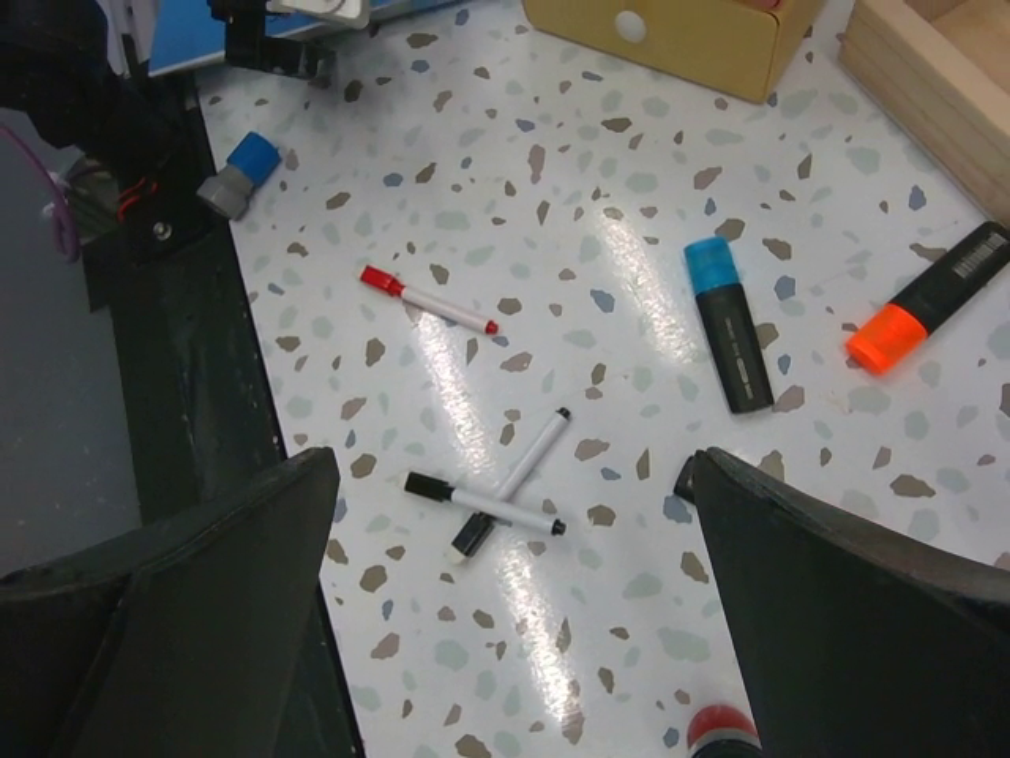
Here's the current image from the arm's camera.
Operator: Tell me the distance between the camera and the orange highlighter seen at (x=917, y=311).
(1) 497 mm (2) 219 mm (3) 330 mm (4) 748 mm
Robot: 3
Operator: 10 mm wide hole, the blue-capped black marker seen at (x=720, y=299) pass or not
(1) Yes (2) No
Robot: 2
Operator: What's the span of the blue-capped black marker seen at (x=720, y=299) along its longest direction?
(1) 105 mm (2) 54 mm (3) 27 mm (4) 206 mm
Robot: 1
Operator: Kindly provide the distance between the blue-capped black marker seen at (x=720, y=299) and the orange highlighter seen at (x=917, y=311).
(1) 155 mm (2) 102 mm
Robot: 2
